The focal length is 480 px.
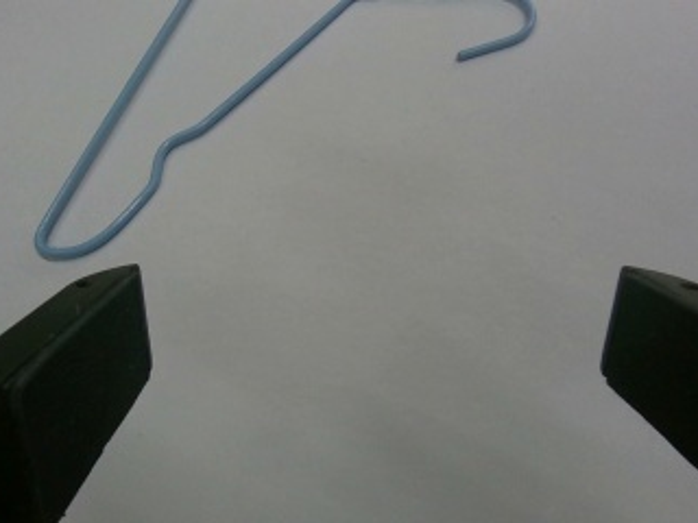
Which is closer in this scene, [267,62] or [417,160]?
[417,160]

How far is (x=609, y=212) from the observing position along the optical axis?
0.191 metres

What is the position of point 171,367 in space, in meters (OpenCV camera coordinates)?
(-0.065, 0.039, 0.170)

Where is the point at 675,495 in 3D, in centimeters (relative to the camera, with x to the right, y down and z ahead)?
(9.6, 6.9, 14.2)

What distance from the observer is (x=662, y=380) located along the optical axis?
83 millimetres

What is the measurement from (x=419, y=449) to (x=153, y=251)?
13.0cm

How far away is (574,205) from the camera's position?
0.637 ft

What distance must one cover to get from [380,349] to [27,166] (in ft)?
0.634

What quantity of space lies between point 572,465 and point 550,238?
82 millimetres

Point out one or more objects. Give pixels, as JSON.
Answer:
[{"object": "hanger", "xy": [155, 164]}]

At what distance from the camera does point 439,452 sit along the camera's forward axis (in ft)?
0.498

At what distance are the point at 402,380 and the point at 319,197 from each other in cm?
8.5

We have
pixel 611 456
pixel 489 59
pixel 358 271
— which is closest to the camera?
pixel 611 456

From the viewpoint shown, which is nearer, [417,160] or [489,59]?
[417,160]

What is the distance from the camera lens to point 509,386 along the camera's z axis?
160 millimetres

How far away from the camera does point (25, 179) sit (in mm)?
220

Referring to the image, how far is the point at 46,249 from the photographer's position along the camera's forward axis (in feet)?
0.645

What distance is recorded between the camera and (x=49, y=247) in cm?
19.8
